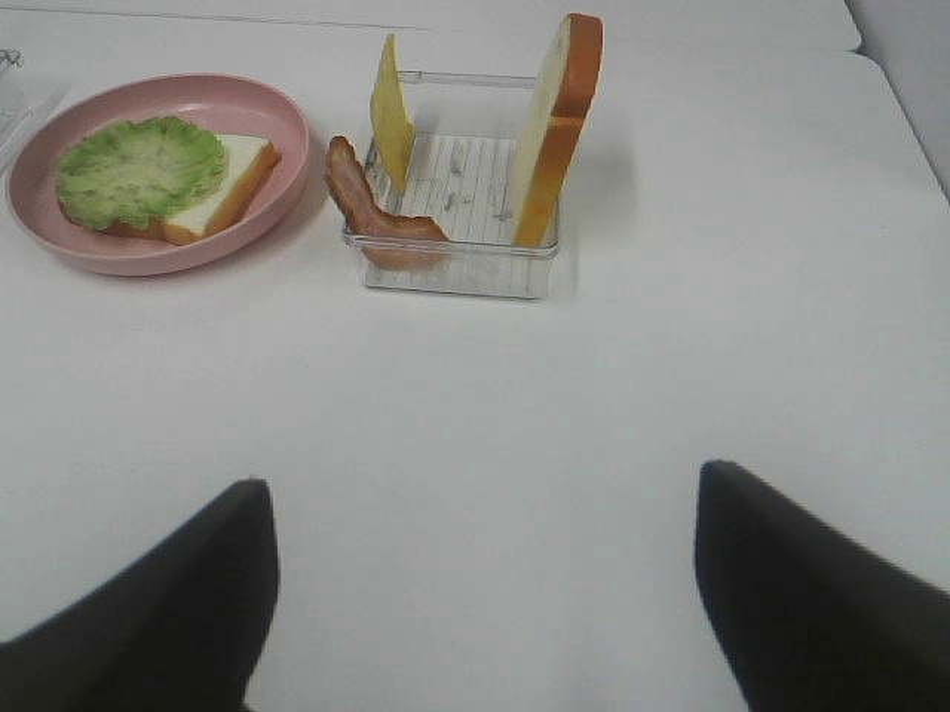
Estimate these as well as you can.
<question>Is the bread at column 566, row 85 leftward or rightward of the gripper? Reply in plain English.</question>
<answer>In the photo, the bread at column 566, row 85 is found to the right of the gripper.</answer>
<question>How far do you have to raise or lower the gripper, in its own frame, to point straight at the bread at column 566, row 85, in millimetres? Reply in plain English.</question>
<answer>The up/down offset of the bread at column 566, row 85 from the tool axis, in the gripper's own frame, is 51 millimeters up.</answer>
<question>what is distance of the bread at column 566, row 85 to the camera
Give it in millimetres. Reply in plain English.</question>
<answer>The range from the camera to the bread at column 566, row 85 is 413 millimeters.</answer>
